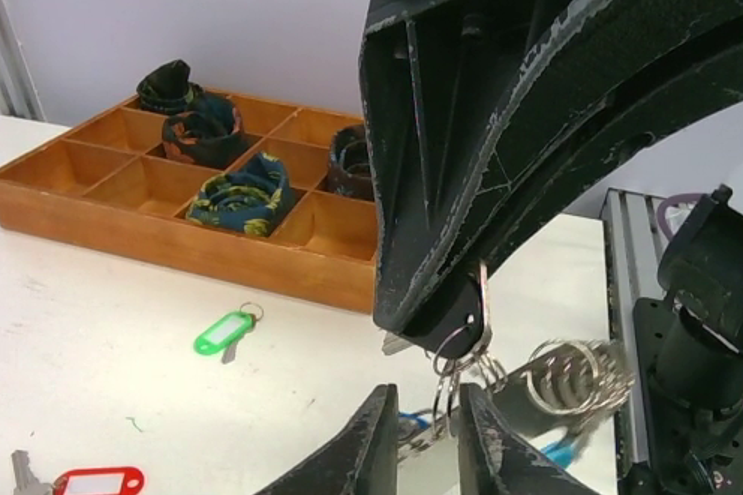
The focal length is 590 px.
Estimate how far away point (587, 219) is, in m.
0.619
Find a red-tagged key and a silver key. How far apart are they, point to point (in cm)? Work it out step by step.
Red-tagged key: at (119, 482), depth ~ 33.6 cm
Silver key: at (29, 489), depth ~ 32.6 cm
Difference across the image ~ 4.6 cm
Depth difference = 33.6 - 32.6 = 1.0 cm
Distance = sqrt(difference across the image**2 + depth difference**2) = sqrt(4.6**2 + 1.0**2) = 4.7 cm
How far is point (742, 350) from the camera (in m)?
0.350
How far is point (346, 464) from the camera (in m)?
0.093
